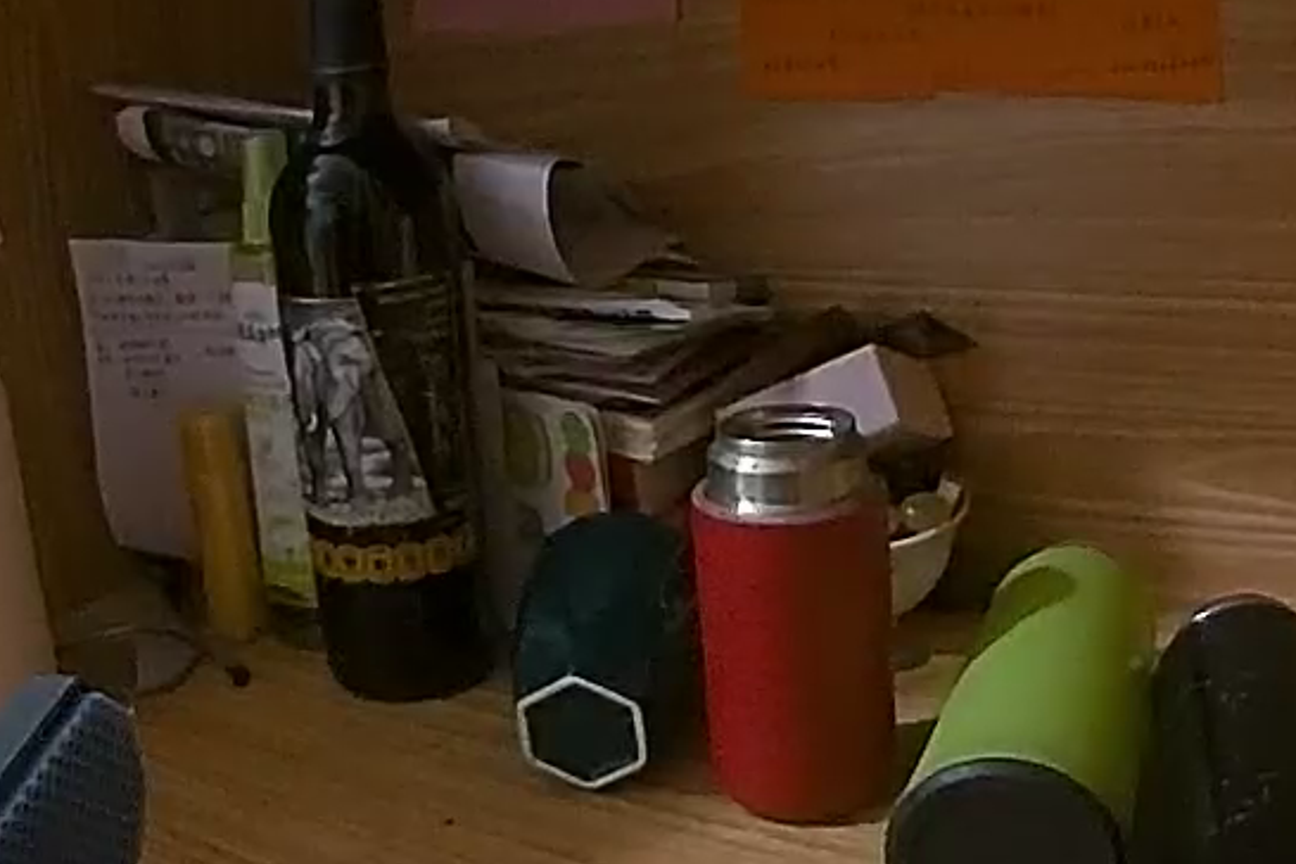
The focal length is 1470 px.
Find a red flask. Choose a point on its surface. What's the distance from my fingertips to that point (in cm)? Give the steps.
Where the fingertips would meet: at (767, 686), depth: about 12.9 cm
Red flask: at (789, 513), depth: about 43.0 cm
Forward = object depth - fingertip depth = 43.0 - 12.9 = 30.1 cm
Right of the fingertips: about 0.9 cm
Down from the fingertips: about 3.2 cm
Total distance = sqrt(forward^2 + right^2 + down^2) = sqrt(30.1^2 + 0.9^2 + 3.2^2) = 30.3 cm
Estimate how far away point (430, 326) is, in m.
0.529
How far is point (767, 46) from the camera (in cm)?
63.5
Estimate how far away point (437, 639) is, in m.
0.546
